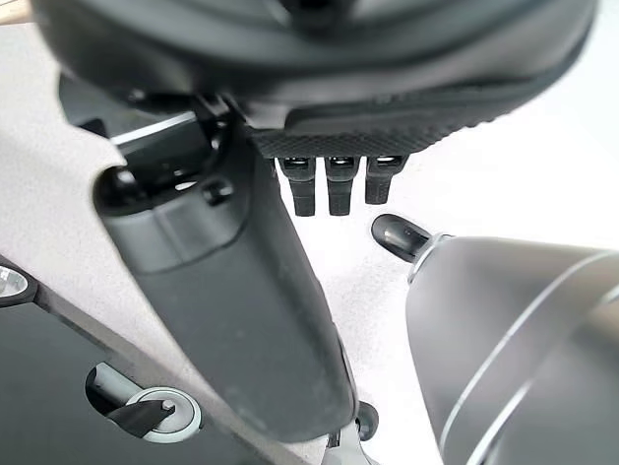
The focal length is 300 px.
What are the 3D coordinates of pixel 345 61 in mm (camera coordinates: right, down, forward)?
(8, -36, 64)

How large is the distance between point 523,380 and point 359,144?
120 mm

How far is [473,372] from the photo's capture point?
13.9 centimetres

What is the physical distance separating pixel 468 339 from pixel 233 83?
15.6cm

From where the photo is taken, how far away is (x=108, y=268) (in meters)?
0.629

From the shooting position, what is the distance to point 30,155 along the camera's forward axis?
2.257ft

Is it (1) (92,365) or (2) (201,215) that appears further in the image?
(1) (92,365)

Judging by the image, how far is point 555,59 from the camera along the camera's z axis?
0.278 feet

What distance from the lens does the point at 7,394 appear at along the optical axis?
435 millimetres

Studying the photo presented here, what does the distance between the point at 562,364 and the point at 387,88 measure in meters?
0.128

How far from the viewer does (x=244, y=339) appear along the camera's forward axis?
0.112m

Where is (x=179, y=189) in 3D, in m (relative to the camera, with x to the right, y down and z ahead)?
(-0.040, -0.013, 0.092)

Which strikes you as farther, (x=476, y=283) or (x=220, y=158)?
(x=476, y=283)

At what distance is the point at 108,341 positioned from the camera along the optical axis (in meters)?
0.617

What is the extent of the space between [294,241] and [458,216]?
523mm

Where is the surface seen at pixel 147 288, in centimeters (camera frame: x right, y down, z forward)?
(-5.6, 1.9, 10.0)

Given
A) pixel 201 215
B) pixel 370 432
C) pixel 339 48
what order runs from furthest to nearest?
pixel 370 432 → pixel 201 215 → pixel 339 48

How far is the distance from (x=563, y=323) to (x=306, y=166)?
5.40 inches

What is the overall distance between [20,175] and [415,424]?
1.012 meters

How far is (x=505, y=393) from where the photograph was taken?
4.88 inches

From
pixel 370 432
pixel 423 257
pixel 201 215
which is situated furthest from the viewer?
pixel 370 432

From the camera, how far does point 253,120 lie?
0.252 ft

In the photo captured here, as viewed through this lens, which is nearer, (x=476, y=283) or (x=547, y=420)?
(x=547, y=420)
